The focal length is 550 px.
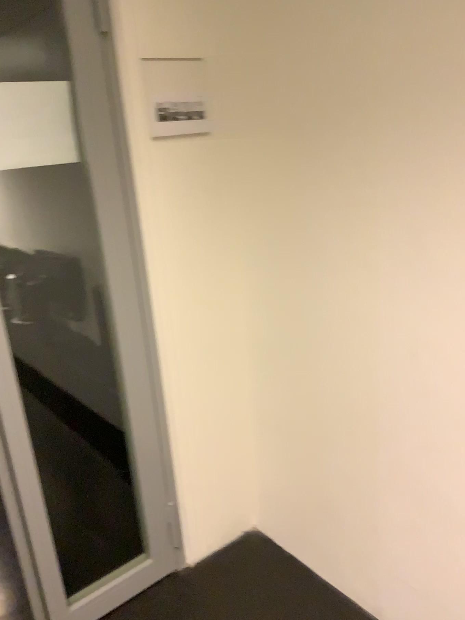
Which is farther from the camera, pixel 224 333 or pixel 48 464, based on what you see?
pixel 48 464

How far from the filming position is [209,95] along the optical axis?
1.64 meters

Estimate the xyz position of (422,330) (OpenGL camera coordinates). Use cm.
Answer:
(47, -5, -135)

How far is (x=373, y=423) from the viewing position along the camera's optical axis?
5.04 feet

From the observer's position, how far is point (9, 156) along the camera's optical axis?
1420 mm

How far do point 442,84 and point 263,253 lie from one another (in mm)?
736

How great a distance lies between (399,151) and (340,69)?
255 millimetres

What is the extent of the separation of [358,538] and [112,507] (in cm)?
113

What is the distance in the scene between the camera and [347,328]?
151cm

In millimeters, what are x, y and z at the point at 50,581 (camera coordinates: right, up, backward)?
(-555, -829, -1687)

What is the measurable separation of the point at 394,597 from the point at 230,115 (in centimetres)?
152

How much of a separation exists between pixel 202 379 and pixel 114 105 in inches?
36.8

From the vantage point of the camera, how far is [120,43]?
4.86ft

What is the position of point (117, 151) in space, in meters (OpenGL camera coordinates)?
(-0.33, 0.45, -1.54)

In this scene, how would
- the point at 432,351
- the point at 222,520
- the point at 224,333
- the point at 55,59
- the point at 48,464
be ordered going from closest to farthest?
the point at 432,351
the point at 224,333
the point at 222,520
the point at 55,59
the point at 48,464

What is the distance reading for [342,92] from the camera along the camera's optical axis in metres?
1.32

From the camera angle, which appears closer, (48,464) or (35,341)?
(48,464)

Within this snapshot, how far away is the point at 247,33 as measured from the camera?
1.51m

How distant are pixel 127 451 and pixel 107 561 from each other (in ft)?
1.70

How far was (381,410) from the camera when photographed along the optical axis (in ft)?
4.92

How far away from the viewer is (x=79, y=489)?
2.51 metres

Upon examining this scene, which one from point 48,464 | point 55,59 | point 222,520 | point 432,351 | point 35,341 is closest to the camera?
point 432,351

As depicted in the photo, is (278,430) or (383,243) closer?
(383,243)
